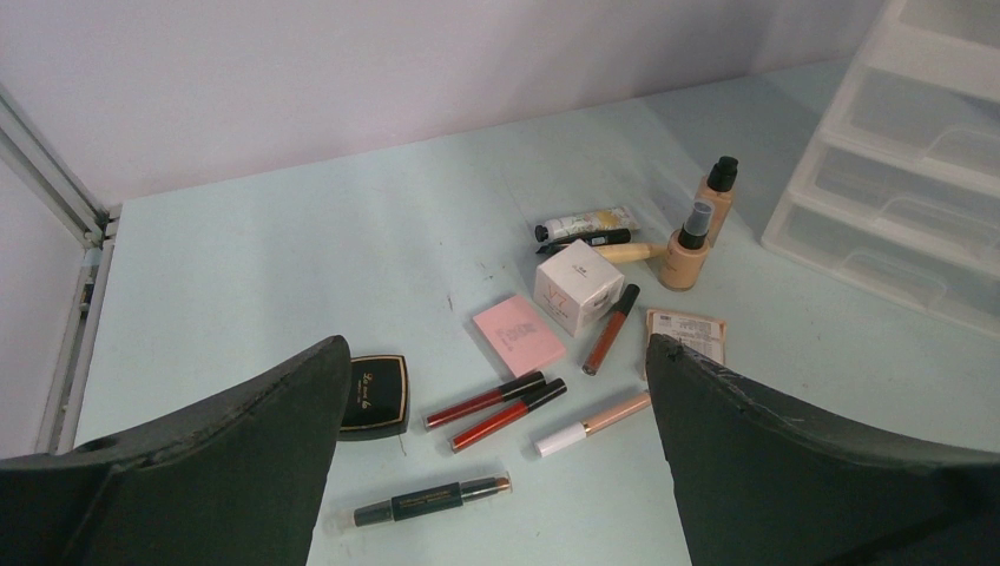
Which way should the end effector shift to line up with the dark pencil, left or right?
Left, judging by the image.
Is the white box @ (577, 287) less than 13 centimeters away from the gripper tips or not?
no
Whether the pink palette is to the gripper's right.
yes
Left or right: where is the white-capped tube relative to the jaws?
Right.
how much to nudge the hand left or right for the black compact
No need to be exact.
10 centimeters to the left, approximately.
